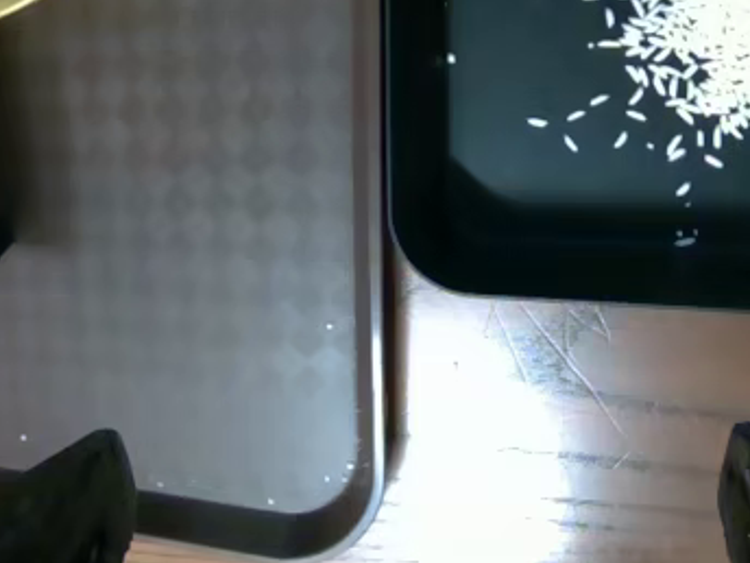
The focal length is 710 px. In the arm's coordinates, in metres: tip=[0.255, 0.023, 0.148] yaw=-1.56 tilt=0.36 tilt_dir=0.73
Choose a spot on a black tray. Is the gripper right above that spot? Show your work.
Black tray: pixel (522, 219)
Spot straight below the gripper: (514, 279)
Offset right in the image ≈ -0.001 m
Offset up in the image ≈ 0.014 m
Image right, in the arm's axes = (cos(yaw), sin(yaw)) = (cos(-1.56), sin(-1.56)) = (0.011, -1.000)
Image up, in the arm's axes = (-sin(yaw), cos(yaw)) = (1.000, 0.011)
Move = offset right · image right + offset up · image up = -0.001 · (0.011, -1.000) + 0.014 · (1.000, 0.011) = (0.014, 0.001) m
Target = tip + move = (0.255, 0.023) + (0.014, 0.001) = (0.269, 0.024) m
Distance to move = √(0.014² + 0.001²) = 0.014 m
Lined up (within 0.02 m)? 0.014 < 0.02, so yes
